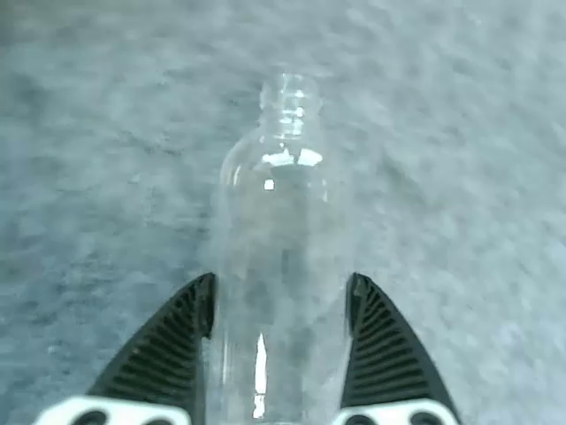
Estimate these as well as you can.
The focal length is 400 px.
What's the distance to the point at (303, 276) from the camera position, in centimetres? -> 13.2 cm
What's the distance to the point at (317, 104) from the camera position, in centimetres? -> 14.9 cm
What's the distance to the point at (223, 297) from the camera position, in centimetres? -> 12.8 cm
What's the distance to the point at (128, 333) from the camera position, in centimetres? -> 13.0 cm
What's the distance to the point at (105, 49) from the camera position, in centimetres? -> 14.2 cm
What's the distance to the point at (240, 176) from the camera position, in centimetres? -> 13.5 cm
